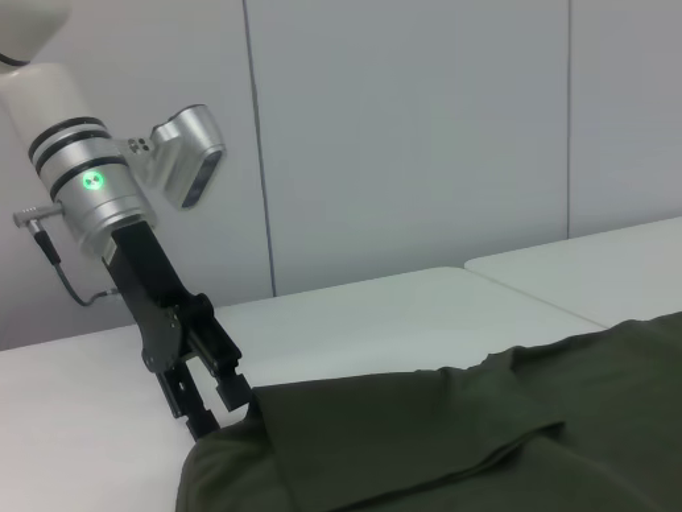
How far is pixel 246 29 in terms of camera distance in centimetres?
84.4

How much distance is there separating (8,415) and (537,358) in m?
0.415

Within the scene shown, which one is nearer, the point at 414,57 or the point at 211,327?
the point at 211,327

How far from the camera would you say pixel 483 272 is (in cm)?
90.7

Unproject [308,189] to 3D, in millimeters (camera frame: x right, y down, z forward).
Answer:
(-38, -76, 910)

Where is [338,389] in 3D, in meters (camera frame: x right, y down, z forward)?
(-0.002, 0.097, 0.582)

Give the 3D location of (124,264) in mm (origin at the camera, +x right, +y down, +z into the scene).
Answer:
(-143, 6, 531)

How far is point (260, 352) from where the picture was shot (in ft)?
2.355

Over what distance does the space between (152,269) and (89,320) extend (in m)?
0.361

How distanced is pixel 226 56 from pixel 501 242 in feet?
1.358

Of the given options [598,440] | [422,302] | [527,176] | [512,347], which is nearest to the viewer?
[598,440]

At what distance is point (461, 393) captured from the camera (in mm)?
556

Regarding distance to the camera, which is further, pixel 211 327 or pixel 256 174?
pixel 256 174

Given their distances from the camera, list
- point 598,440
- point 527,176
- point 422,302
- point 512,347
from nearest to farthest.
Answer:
point 598,440, point 512,347, point 422,302, point 527,176

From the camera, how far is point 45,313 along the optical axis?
84.3 centimetres

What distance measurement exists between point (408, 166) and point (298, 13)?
21.7cm

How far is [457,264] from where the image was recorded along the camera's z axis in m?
0.996

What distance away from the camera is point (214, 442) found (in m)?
0.529

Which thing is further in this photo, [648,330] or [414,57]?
[414,57]

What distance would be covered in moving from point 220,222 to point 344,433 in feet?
1.345

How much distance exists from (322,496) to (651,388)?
10.40 inches

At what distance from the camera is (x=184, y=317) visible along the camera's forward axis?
1.716 ft

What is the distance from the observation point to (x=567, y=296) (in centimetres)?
80.4
